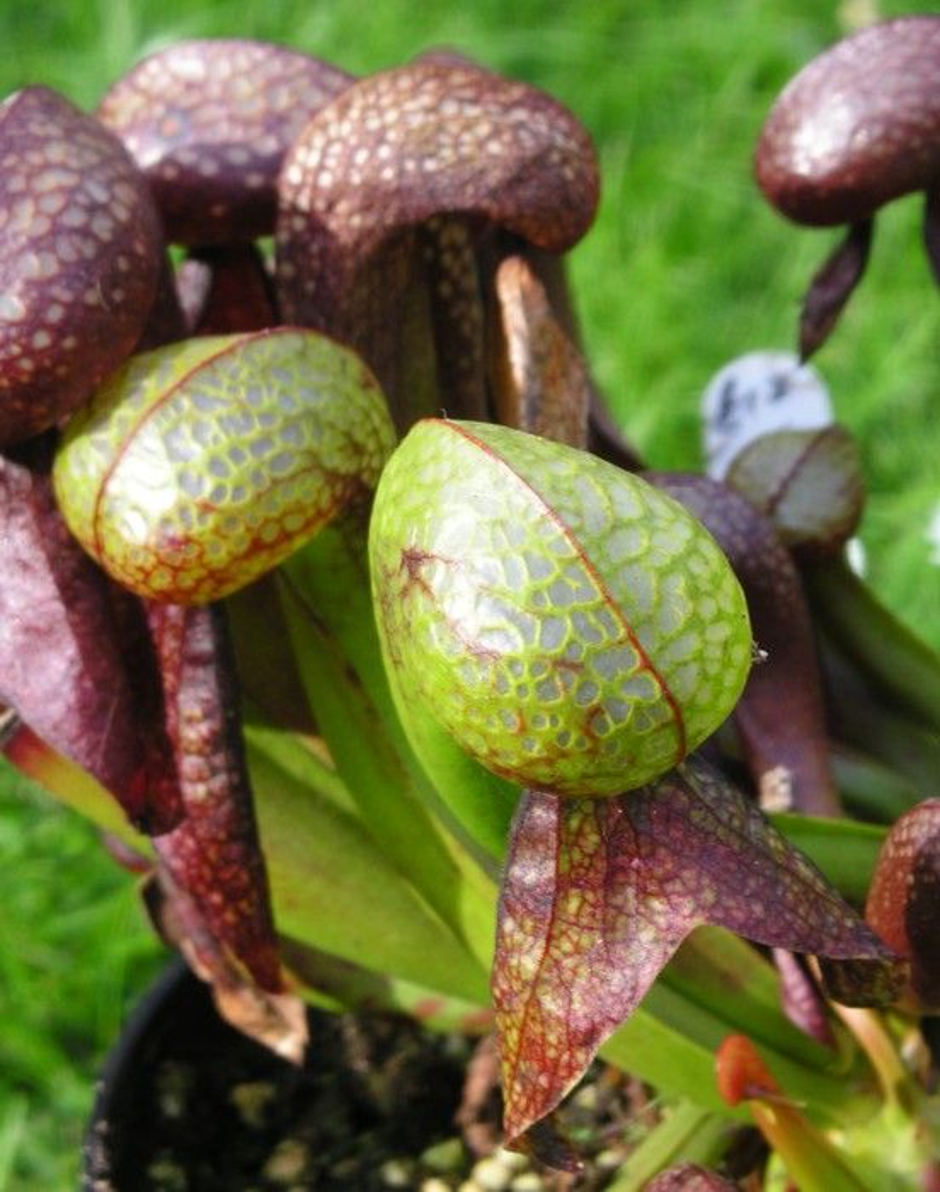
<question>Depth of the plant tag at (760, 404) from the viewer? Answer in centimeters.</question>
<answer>35.2</answer>
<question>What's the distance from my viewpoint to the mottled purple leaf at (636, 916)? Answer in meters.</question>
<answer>0.243</answer>
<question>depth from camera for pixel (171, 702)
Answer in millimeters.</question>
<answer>268</answer>
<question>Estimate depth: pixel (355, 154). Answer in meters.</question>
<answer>0.274</answer>
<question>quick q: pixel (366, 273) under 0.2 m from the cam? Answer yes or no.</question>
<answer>No.</answer>
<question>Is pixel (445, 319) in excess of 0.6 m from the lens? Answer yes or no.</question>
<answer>No.</answer>
